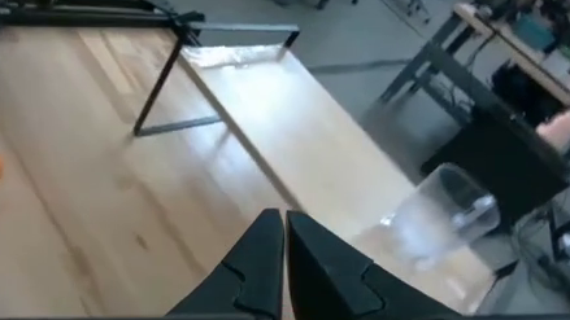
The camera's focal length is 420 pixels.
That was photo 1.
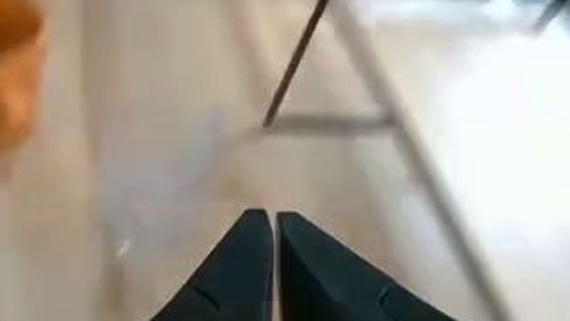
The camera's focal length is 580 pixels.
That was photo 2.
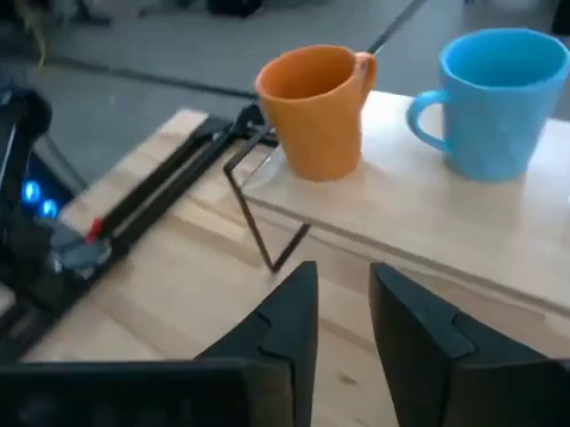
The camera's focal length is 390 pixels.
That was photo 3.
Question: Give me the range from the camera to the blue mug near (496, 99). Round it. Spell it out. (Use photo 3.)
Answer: Twenty-six centimetres.

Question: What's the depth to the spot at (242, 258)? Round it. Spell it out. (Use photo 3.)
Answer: Fifty-two centimetres.

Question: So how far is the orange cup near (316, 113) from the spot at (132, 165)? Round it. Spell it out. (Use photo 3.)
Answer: Fifty centimetres.

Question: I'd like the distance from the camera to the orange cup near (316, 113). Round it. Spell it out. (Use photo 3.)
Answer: Thirty centimetres.

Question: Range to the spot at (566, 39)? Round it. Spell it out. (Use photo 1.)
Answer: Two hundred ninety-three centimetres.

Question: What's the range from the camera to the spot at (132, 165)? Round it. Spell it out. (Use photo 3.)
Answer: Seventy-one centimetres.

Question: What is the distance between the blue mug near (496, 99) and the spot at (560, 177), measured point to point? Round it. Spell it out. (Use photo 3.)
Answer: Eleven centimetres.

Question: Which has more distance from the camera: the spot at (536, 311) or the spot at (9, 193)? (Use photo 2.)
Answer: The spot at (9, 193).

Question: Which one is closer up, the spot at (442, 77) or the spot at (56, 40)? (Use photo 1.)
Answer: The spot at (56, 40).

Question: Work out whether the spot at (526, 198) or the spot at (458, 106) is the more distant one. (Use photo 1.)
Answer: The spot at (458, 106).

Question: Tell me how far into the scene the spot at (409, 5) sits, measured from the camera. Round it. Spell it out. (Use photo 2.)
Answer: Forty centimetres.

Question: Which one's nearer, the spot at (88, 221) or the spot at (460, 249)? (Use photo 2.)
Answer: The spot at (460, 249).

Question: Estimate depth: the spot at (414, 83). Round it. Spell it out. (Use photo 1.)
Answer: Three hundred forty-one centimetres.

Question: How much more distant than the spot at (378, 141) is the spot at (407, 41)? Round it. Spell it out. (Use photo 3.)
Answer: Two hundred six centimetres.

